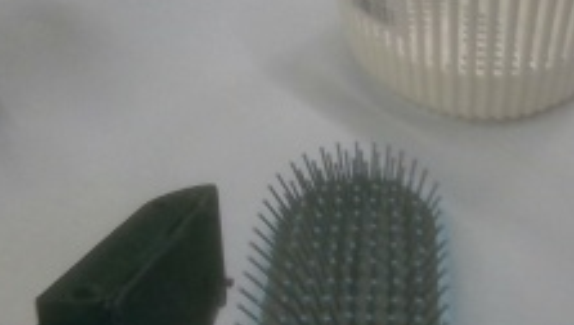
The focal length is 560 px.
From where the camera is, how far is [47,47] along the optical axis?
0.387 m

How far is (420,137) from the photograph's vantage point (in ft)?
0.878

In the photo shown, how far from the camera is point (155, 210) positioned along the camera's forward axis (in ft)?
0.301

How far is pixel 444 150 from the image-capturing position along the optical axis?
25.8 cm

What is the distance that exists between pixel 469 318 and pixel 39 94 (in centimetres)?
27.6

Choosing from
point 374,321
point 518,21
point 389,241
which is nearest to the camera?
point 374,321

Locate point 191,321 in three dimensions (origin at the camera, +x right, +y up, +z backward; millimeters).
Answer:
(-14, -24, -86)

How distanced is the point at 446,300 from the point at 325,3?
23.0cm

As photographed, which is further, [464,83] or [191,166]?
[191,166]

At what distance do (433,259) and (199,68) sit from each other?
0.200 metres

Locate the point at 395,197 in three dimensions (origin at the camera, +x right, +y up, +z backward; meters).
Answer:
(0.043, -0.014, -0.217)

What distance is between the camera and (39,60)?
0.379m

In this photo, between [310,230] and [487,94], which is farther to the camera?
[487,94]

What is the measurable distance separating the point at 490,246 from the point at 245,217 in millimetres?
107

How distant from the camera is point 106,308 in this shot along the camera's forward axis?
6.7cm

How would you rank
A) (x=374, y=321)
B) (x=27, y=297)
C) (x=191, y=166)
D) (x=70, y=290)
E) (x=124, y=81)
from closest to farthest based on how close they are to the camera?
(x=70, y=290) → (x=374, y=321) → (x=27, y=297) → (x=191, y=166) → (x=124, y=81)

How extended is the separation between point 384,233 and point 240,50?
0.184m

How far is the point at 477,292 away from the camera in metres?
0.203

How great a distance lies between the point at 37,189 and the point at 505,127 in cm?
22.9

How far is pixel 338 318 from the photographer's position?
0.181m

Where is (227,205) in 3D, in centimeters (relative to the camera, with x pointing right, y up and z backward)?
(-2.5, -1.9, -26.3)

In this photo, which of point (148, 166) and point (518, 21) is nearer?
point (518, 21)

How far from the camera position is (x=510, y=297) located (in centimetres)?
19.8
